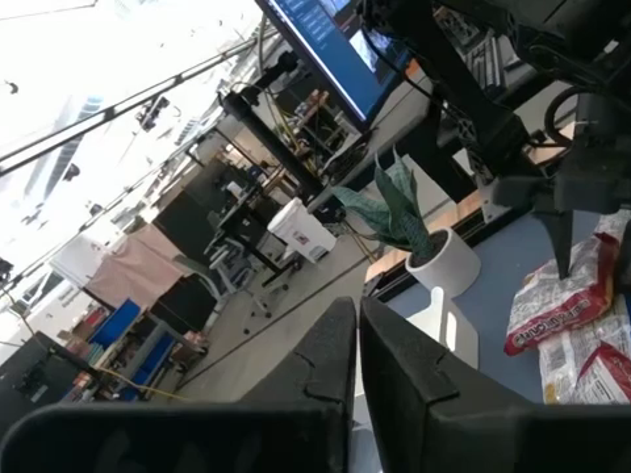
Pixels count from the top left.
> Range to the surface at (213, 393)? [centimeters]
403 cm
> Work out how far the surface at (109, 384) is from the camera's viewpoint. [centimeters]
300 cm
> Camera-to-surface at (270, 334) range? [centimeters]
399 cm
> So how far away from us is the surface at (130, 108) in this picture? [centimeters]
450 cm
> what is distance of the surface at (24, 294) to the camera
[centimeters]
423 cm
